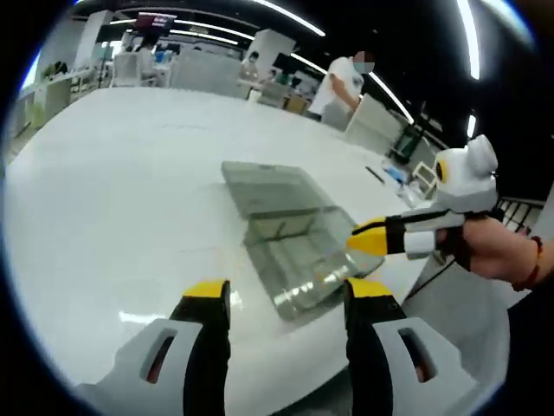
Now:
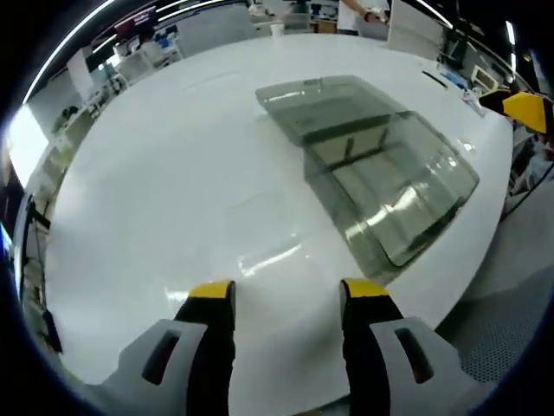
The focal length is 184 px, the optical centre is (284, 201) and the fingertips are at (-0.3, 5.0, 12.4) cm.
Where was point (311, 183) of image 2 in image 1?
[247, 248]
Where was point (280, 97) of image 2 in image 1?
[239, 172]
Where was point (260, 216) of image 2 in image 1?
[205, 264]
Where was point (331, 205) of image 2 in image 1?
[261, 268]
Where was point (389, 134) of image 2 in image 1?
[315, 222]
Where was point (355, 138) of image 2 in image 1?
[287, 221]
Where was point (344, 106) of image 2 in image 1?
[286, 195]
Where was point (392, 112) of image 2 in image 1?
[322, 205]
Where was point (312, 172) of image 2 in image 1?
[250, 240]
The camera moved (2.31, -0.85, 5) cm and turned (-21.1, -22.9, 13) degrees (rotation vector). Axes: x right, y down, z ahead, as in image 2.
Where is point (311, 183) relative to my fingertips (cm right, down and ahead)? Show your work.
Same point in image 1: (247, 248)
Lens distortion: too large to triangulate
Depth by eye: about 16.4 cm
Right of the camera = (x - centre x) * depth / focal length = (311 - 284) * 16.4 / 184 = 2.4 cm
Down from the camera = (y - centre y) * depth / focal length = (183 - 201) * 16.4 / 184 = -1.6 cm
From the fingertips = (right, down, depth) - fingertips = (2.4, -1.6, 16.4) - (-0.3, 5.0, 12.4) = (2.7, -6.6, 4.0) cm
Between the fingers? no
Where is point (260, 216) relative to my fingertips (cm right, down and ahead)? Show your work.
Same point in image 1: (205, 264)
Lens distortion: too large to triangulate
Depth by eye: about 15.7 cm
Right of the camera = (x - centre x) * depth / focal length = (260 - 284) * 15.7 / 184 = -2.0 cm
Down from the camera = (y - centre y) * depth / focal length = (216 - 201) * 15.7 / 184 = 1.3 cm
From the fingertips = (right, down, depth) - fingertips = (-2.0, 1.3, 15.7) - (-0.3, 5.0, 12.4) = (-1.7, -3.7, 3.3) cm
Between the fingers? no
